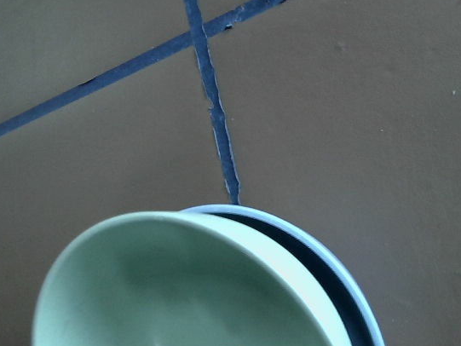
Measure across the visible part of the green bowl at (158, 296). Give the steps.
Real size ≈ 12.8 cm
Edges: (42, 288), (321, 288)
Size in the image = 321 - 42 = 279 px
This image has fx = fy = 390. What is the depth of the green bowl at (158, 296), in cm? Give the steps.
Distance = focal length × real size / size in the image = 390 × 12.8 / 279 = 17.9 cm
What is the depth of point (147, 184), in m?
0.260
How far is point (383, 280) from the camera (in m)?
0.198
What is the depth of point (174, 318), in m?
0.191
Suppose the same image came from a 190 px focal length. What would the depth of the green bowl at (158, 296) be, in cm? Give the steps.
Distance = focal length × real size / size in the image = 190 × 12.8 / 279 = 8.7 cm
